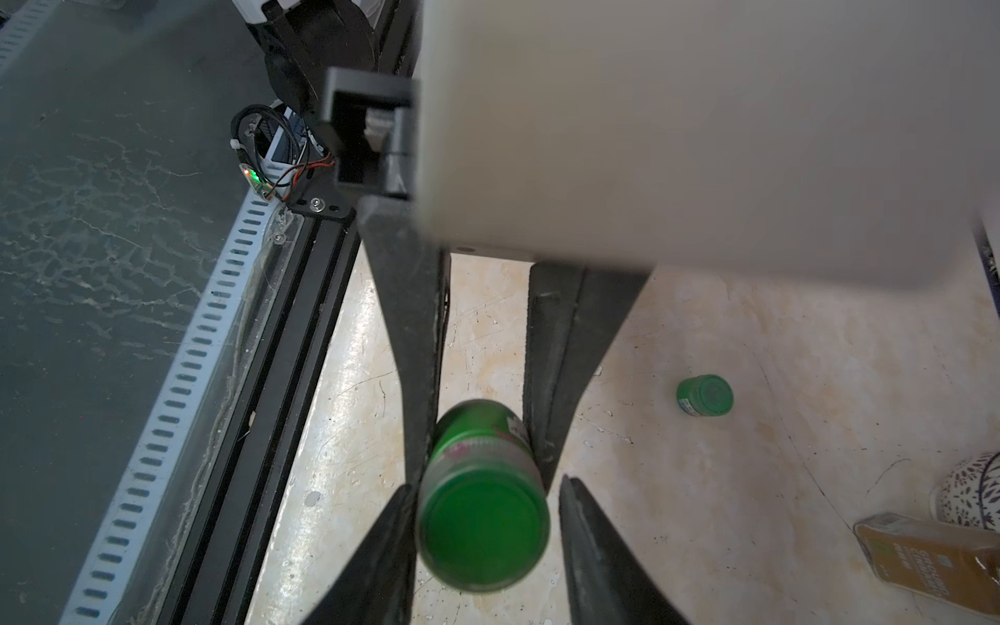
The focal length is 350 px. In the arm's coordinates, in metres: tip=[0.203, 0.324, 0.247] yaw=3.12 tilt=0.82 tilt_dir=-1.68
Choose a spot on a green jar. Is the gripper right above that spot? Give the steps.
Green jar: at (480, 502)
Spot straight below the gripper: (489, 500)
Offset right in the picture ≈ -0.004 m
Offset up in the picture ≈ 0.002 m
Picture right, in the arm's axes = (cos(yaw), sin(yaw)) = (cos(3.12), sin(3.12)) = (-1.000, 0.022)
Picture up, in the arm's axes = (-sin(yaw), cos(yaw)) = (-0.022, -1.000)
Move = offset right × picture right + offset up × picture up = -0.004 × (-1.000, 0.022) + 0.002 × (-0.022, -1.000) = (0.004, -0.002) m
New position = tip + move = (0.203, 0.324) + (0.004, -0.002) = (0.207, 0.322) m
Distance to move = √(0.004² + (-0.002)²) = 0.004 m
Lined up (within 0.02 m)? 0.004 < 0.02, so yes
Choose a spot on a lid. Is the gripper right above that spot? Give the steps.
Lid: at (713, 387)
Spot straight below the gripper: (489, 500)
Offset right in the picture ≈ 0.217 m
Offset up in the picture ≈ 0.059 m
Picture right, in the arm's axes = (cos(yaw), sin(yaw)) = (cos(3.12), sin(3.12)) = (-1.000, 0.022)
Picture up, in the arm's axes = (-sin(yaw), cos(yaw)) = (-0.022, -1.000)
Move = offset right × picture right + offset up × picture up = 0.217 × (-1.000, 0.022) + 0.059 × (-0.022, -1.000) = (-0.218, -0.054) m
New position = tip + move = (0.203, 0.324) + (-0.218, -0.054) = (-0.015, 0.270) m
Distance to move = √((-0.218)² + (-0.054)²) = 0.225 m
Lined up (within 0.02 m)? 0.225 ≥ 0.02, so no
